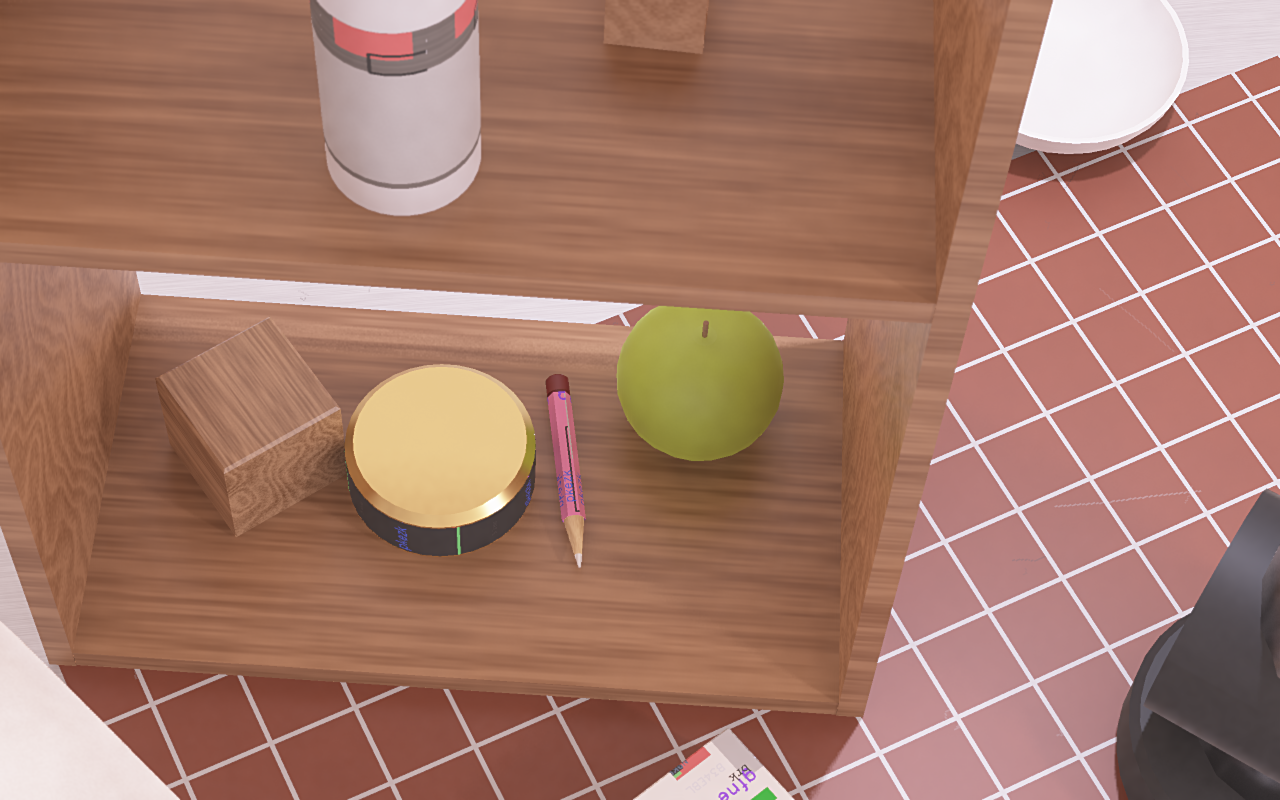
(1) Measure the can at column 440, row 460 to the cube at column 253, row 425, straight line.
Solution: approximately 3.3 in
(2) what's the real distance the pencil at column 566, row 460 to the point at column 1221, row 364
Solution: approximately 12.7 in
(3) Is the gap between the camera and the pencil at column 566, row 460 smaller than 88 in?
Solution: yes
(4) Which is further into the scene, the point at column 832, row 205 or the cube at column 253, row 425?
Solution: the cube at column 253, row 425
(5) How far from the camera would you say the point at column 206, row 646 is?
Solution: approximately 44.0 in
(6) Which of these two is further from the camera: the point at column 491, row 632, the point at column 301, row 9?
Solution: the point at column 491, row 632
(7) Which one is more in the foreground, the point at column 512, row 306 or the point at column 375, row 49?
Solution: the point at column 375, row 49
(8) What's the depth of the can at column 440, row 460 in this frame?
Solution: approximately 44.5 in
